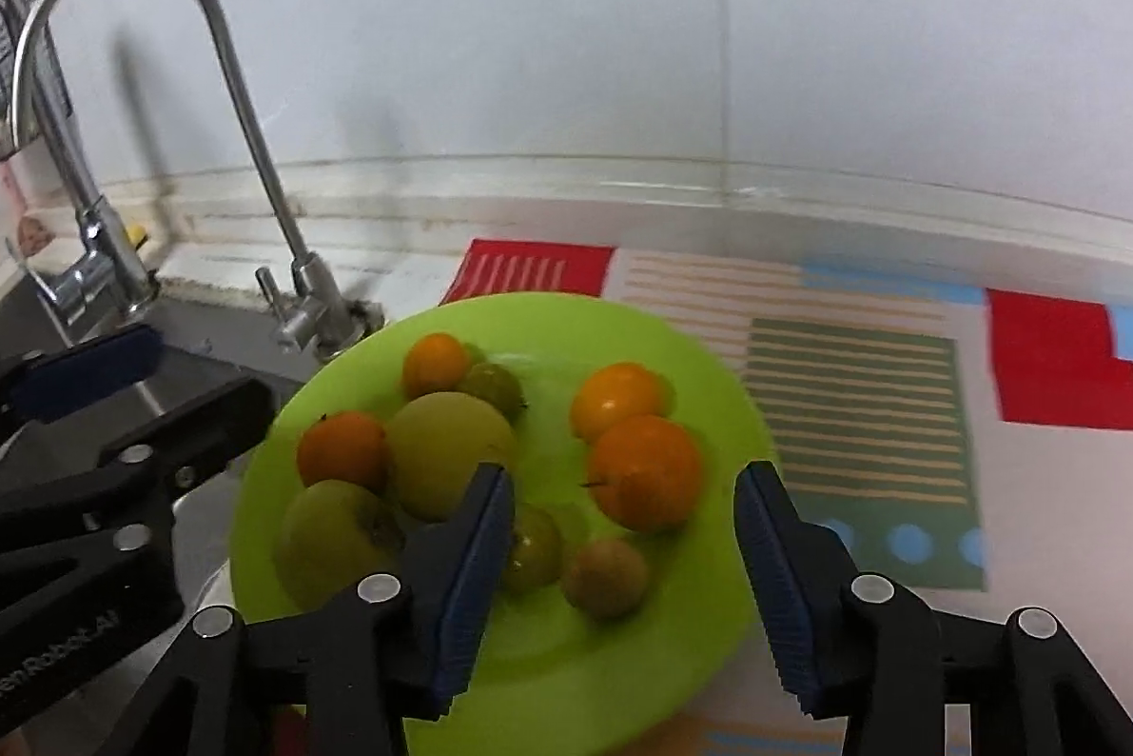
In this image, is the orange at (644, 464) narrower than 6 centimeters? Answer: Yes
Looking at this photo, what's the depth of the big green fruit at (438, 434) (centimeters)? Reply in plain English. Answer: The depth of the big green fruit at (438, 434) is 19.2 centimeters.
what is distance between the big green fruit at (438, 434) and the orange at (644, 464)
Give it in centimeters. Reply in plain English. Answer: The distance from the big green fruit at (438, 434) to the orange at (644, 464) is 7.1 centimeters.
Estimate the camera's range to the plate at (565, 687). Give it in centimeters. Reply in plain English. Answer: The depth of the plate at (565, 687) is 15.4 centimeters.
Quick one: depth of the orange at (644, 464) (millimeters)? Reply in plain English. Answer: The distance from the camera to the orange at (644, 464) is 187 millimeters.
